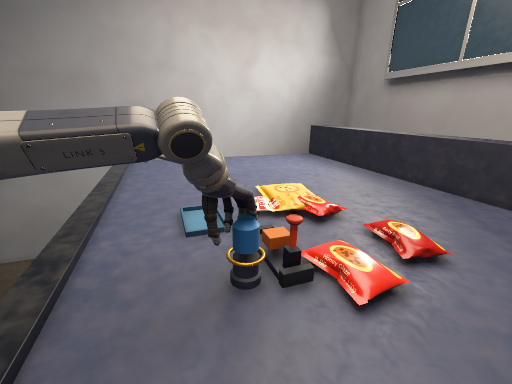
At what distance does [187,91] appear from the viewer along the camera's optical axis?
6.662 feet

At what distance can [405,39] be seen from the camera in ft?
6.21

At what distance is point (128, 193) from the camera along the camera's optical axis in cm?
109.7

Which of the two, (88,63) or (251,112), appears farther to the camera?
(251,112)

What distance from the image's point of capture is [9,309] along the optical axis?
0.42m

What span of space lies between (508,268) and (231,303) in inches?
26.45

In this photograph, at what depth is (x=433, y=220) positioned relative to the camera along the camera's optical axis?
0.88 m

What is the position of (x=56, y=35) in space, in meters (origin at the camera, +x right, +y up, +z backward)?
(-1.324, 1.039, -1.658)

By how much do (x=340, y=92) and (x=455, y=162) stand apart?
1626 millimetres

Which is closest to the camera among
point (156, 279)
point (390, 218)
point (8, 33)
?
point (156, 279)

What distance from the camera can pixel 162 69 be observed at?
75.79 inches

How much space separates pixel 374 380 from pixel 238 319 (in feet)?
0.72

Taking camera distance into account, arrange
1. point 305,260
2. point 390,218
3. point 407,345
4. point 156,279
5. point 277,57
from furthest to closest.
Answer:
point 277,57
point 390,218
point 305,260
point 156,279
point 407,345

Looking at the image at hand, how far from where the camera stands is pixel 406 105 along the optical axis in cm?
200.2

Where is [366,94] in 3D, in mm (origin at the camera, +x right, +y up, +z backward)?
(1050, 926, -2374)

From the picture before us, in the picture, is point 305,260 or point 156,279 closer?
point 156,279

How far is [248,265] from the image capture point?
491mm

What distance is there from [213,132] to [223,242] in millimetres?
1662

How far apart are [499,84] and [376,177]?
891 mm

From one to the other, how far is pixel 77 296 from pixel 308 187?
0.99 metres

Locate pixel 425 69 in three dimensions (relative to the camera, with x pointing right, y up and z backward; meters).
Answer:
(1.196, 0.864, -1.762)

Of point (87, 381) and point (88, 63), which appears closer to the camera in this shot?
point (87, 381)

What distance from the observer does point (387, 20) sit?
209.3cm
